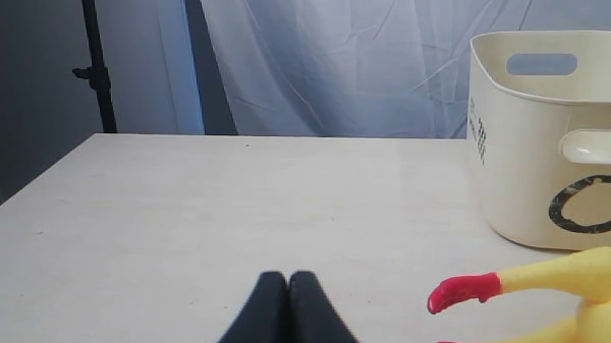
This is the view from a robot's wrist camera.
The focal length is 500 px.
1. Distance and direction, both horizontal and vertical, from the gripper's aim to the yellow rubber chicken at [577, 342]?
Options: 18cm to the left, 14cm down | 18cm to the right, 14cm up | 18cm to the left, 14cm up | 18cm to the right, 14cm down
18cm to the right, 14cm down
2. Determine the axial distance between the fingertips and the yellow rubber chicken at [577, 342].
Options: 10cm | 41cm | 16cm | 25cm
16cm
